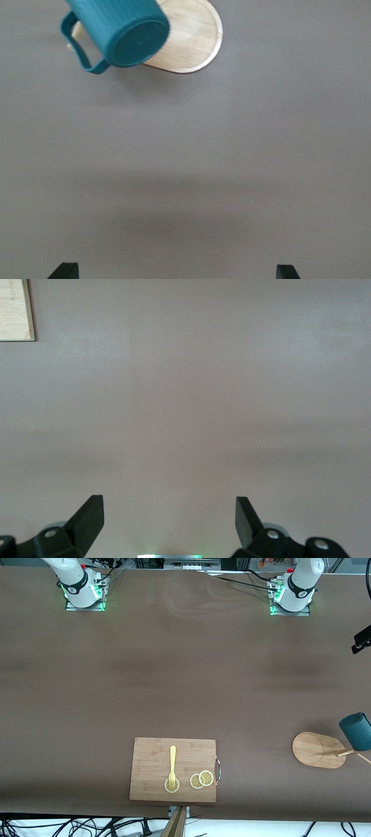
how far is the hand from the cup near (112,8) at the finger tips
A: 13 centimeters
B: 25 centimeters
B: 25 centimeters
